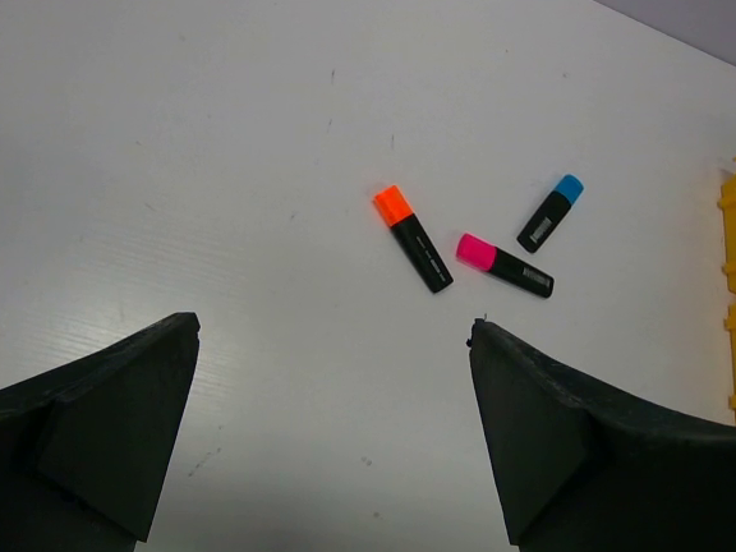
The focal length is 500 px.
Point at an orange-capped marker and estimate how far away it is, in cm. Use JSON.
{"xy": [398, 215], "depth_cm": 44.9}
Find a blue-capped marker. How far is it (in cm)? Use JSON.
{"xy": [551, 212], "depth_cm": 51.1}
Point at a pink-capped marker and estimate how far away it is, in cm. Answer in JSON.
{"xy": [474, 253], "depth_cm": 46.6}
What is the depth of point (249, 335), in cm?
39.6
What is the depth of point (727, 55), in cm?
71.2
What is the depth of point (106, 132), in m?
0.404
